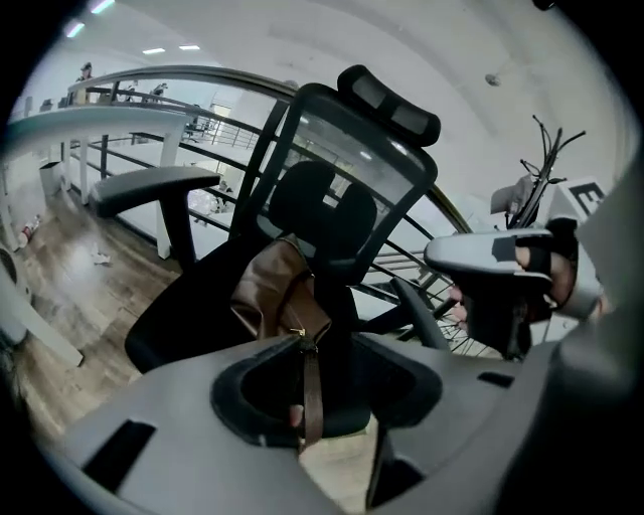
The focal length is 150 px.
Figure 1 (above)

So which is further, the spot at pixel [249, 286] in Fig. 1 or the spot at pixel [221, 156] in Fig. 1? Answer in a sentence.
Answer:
It would be the spot at pixel [221, 156] in Fig. 1.
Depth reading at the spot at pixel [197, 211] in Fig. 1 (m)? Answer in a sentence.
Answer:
I'd estimate 0.751 metres.
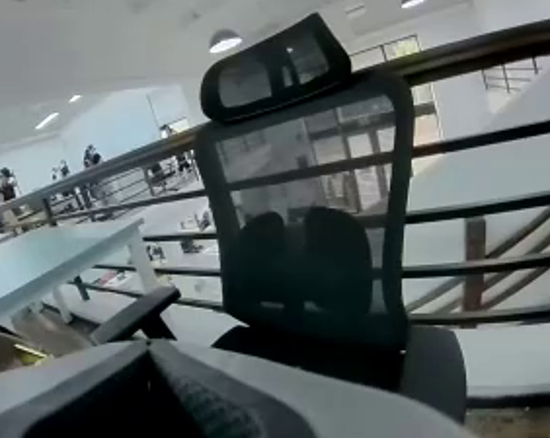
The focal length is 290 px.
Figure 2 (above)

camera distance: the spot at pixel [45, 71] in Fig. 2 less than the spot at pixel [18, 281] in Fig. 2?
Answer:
no
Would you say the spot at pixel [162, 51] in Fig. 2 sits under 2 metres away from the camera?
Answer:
no
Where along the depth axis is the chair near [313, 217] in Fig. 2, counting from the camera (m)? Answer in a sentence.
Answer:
The depth is 0.656 metres.
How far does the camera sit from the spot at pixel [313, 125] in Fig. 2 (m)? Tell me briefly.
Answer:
Depth: 0.619 metres.
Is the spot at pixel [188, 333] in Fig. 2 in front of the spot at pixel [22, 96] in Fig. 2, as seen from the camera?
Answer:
yes
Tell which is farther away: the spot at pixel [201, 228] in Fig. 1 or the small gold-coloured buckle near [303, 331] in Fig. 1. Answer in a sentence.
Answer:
The more distant is the spot at pixel [201, 228] in Fig. 1.
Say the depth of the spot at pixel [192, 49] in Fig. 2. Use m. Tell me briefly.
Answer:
4.615 metres from the camera.
